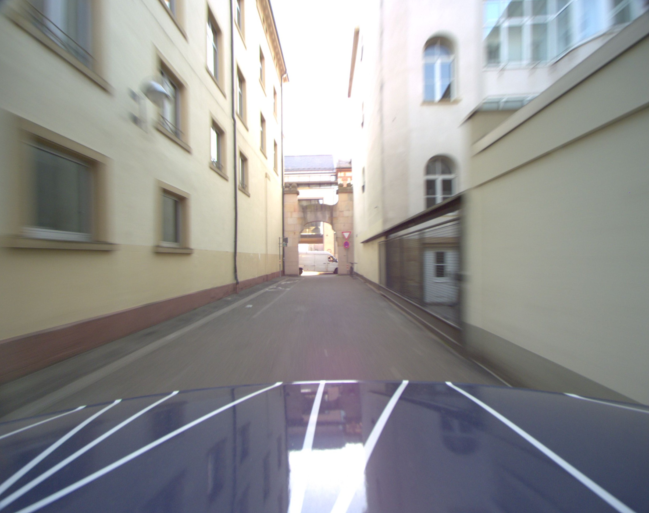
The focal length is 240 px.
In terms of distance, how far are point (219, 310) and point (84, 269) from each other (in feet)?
13.7

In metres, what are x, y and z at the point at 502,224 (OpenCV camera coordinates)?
(2.02, -0.37, 2.79)

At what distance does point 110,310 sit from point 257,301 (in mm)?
5199

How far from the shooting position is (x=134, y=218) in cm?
522

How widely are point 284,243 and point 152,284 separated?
41.8ft

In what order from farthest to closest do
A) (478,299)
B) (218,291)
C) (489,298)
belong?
(218,291) > (478,299) > (489,298)

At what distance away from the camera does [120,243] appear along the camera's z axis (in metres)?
4.87

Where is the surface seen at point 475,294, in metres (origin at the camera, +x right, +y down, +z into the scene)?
(2.03, 0.51, 3.30)

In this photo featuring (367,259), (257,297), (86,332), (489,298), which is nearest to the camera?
(489,298)

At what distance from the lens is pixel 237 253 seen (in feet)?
35.6

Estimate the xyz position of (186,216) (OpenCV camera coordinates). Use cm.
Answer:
(-397, -115, 702)

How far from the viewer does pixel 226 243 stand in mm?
9737

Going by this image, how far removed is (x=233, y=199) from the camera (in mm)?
10348

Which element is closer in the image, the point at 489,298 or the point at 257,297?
the point at 489,298

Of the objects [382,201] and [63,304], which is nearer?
[63,304]

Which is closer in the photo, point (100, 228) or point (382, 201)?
point (100, 228)

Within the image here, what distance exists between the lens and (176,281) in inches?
259

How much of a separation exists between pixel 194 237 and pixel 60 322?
4.06 meters

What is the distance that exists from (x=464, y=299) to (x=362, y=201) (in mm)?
12243

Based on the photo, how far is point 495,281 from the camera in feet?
9.59

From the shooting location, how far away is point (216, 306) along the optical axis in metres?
8.42

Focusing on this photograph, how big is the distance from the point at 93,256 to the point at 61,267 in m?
0.47

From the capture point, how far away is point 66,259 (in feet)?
12.4
